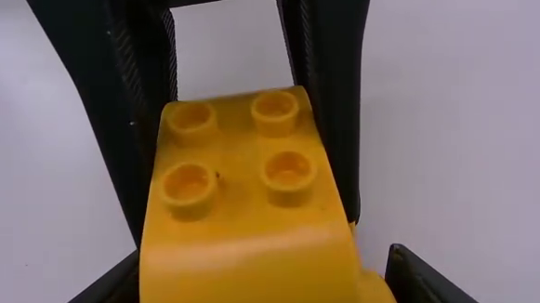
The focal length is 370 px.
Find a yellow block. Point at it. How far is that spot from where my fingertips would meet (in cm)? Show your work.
Where the fingertips would meet: at (269, 268), depth ~ 9.5 cm
Yellow block: at (250, 269), depth ~ 6.0 cm
Forward = object depth - fingertip depth = 6.0 - 9.5 = -3.5 cm
Right of the fingertips ~ -0.3 cm
Down from the fingertips ~ -1.3 cm
Straight-line distance = sqrt(forward**2 + right**2 + down**2) = sqrt((-3.5)**2 + (-0.3)**2 + (-1.3)**2) = 3.7 cm
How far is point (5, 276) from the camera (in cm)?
11.6
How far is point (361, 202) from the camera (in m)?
0.128
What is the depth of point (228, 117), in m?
0.082
